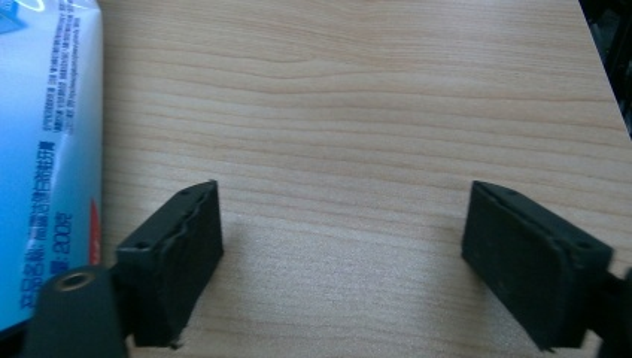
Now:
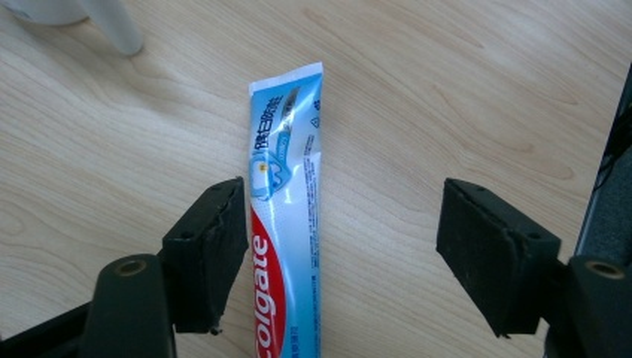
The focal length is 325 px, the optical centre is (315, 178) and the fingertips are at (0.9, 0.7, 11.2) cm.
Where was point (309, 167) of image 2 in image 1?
[70, 23]
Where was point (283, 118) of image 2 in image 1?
out of view
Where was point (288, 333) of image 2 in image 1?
out of view
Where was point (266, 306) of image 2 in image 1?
out of view
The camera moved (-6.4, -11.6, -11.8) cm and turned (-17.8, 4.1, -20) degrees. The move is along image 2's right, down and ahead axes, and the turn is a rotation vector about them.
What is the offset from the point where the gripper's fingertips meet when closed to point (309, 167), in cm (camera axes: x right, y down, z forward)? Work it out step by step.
Same point in image 1: (70, 23)
Lens distortion: small
Without the rotation = (70, 23) rotated by (17.8, -4.1, 20) degrees = (64, -265)
Parallax in y = -265 − 167 = -432 px
Pixels from centre = -265 − 178 = -443 px
Depth = (focal length × move down − pixels from centre × move ahead) / parallax = (325 × (-11.6) − (-443) × (-11.8)) / (-432) = (-3770 − 5227.4) / (-432) = -8997.4 / (-432) = 20.8 cm
Right of the camera = (x − centre x) × depth / focal length = (309 − 315) × 20.8 / 325 = -0.4 cm
Down from the camera = (y − centre y) × depth / focal length = (167 − 178) × 20.8 / 325 = -0.7 cm
From the fingertips = (right, down, depth) − fingertips = (-0.4, -0.7, 20.8) − (0.9, 0.7, 11.2) = (-1.3, -1.4, 9.6) cm
Between the fingers? no
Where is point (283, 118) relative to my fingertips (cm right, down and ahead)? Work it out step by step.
Same point in image 1: out of view, so can't triangulate
Estimated depth ≈ 19.6 cm
Right of the camera = (x − centre x) × depth / focal length = (283 − 315) × 19.6 / 325 = -1.9 cm
Down from the camera = (y − centre y) × depth / focal length = (118 − 178) × 19.6 / 325 = -3.6 cm
From the fingertips = (right, down, depth) − fingertips = (-1.9, -3.6, 19.6) − (0.9, 0.7, 11.2) = (-2.8, -4.3, 8.4) cm
Between the fingers? no
